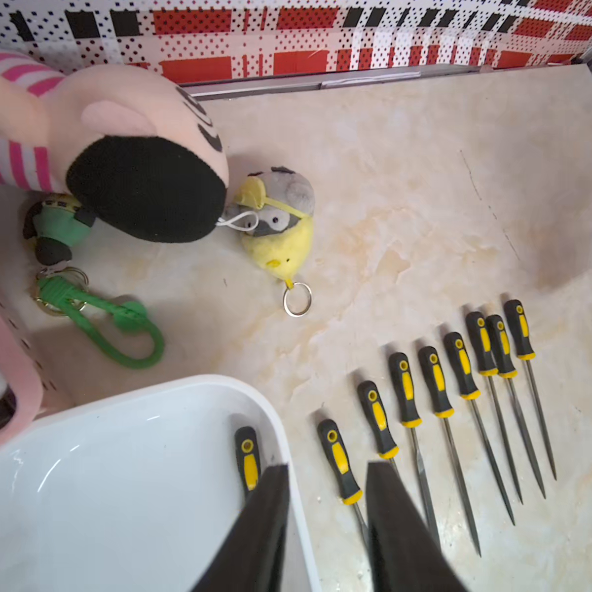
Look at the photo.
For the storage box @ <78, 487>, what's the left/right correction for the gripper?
Left 16.1 cm
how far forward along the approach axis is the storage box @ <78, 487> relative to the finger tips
7.7 cm
